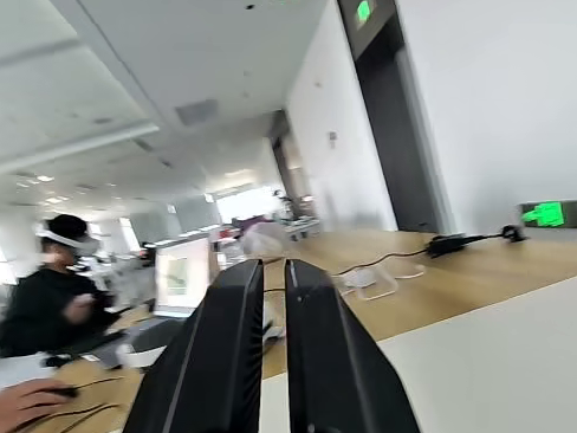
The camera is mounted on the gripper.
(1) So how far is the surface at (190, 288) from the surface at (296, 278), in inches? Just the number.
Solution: 38.8
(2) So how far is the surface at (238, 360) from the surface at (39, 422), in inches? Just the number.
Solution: 27.8
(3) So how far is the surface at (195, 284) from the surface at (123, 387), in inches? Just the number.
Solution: 15.8
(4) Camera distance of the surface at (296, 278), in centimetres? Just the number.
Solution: 7.7
